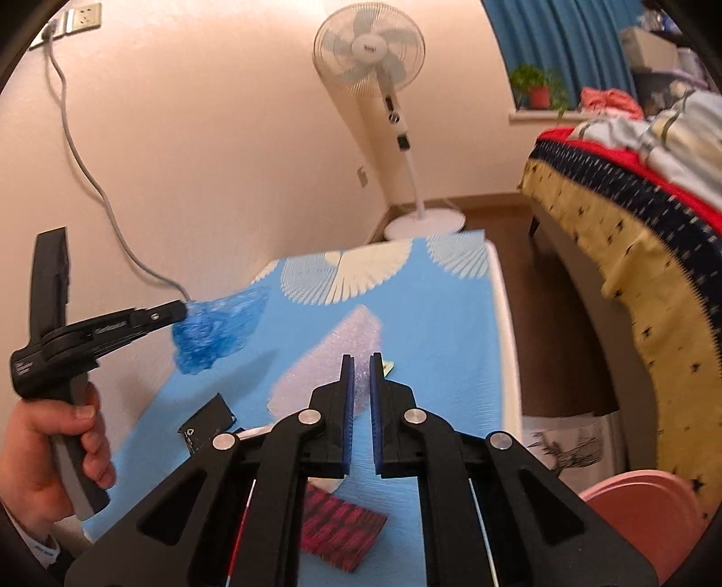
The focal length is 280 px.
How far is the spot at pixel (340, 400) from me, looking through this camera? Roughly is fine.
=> Roughly 0.09 meters.
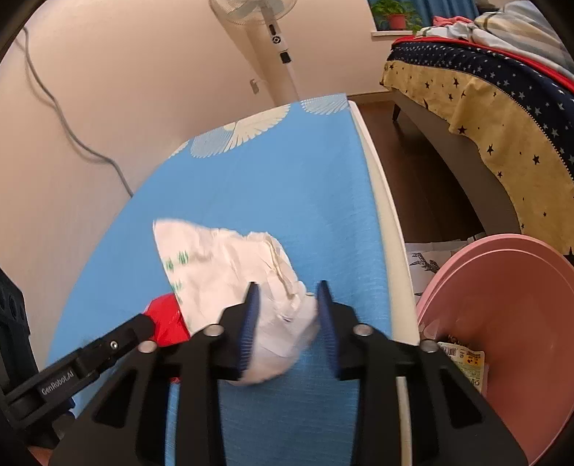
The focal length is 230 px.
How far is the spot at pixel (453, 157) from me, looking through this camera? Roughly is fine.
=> Roughly 0.41 meters.
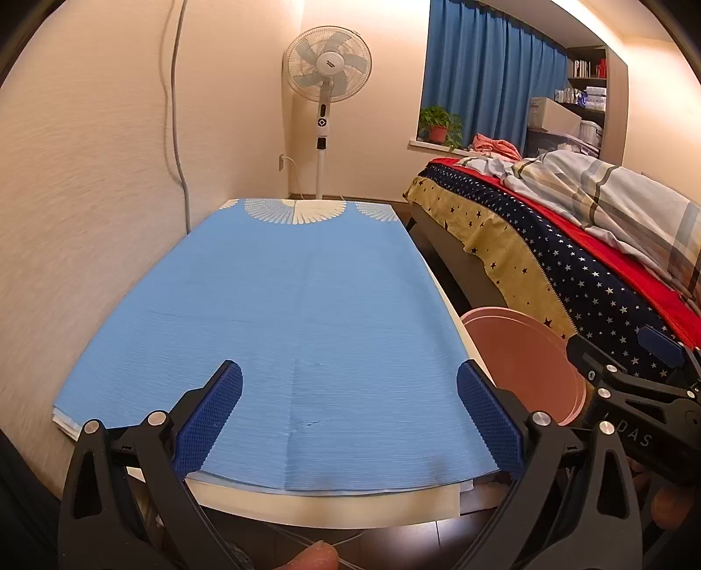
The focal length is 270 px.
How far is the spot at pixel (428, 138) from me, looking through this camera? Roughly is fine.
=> Roughly 1.70 meters.
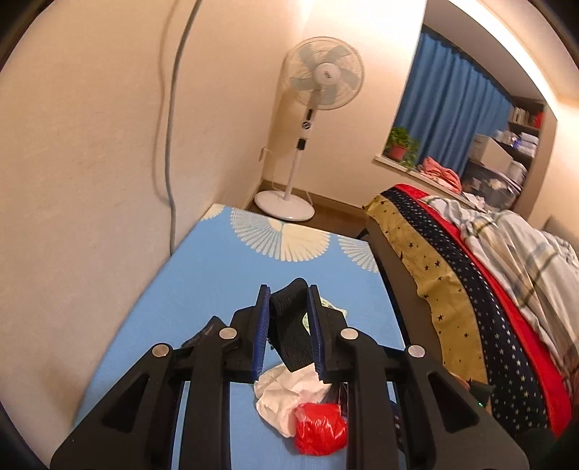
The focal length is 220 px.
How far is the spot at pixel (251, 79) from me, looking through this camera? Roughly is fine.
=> Roughly 0.52 meters.
